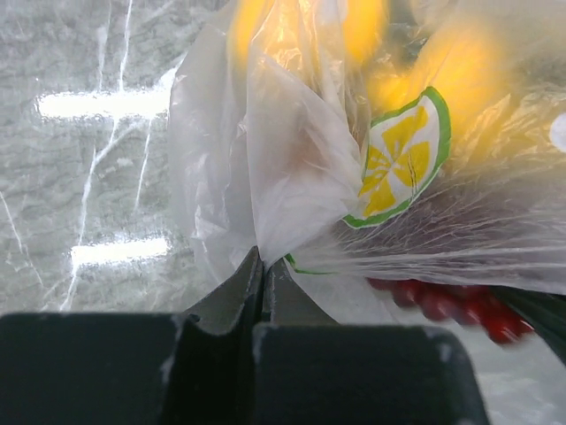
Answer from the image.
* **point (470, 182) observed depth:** 0.25m.
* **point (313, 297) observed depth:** 0.25m.
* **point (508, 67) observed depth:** 0.25m.
